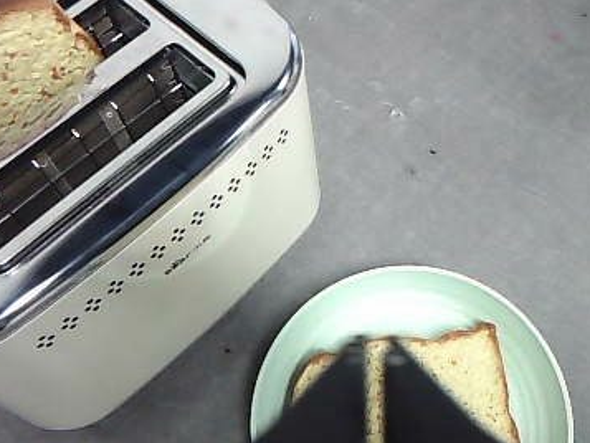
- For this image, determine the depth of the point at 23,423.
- around 51.4 cm
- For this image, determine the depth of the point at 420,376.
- around 10.9 cm
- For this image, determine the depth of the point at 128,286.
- around 39.4 cm
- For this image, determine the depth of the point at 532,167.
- around 55.9 cm
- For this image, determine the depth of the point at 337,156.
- around 58.1 cm
